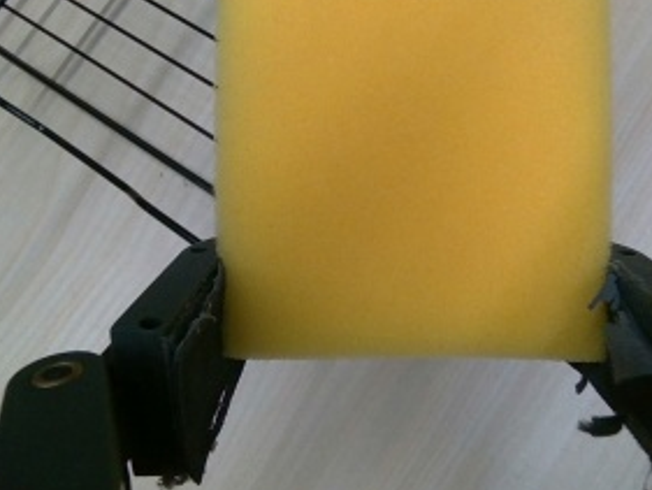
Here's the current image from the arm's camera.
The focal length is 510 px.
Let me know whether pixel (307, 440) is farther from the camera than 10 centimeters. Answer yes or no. yes
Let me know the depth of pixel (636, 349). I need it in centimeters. 6.9 centimeters.
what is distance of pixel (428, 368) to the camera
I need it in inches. It's about 8.0 inches away.
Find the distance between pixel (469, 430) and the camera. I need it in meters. Its depth is about 0.197 meters.
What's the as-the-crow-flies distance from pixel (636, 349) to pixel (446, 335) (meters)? They're about 0.027 meters apart.
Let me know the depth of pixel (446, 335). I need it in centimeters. Approximately 7.6 centimeters.
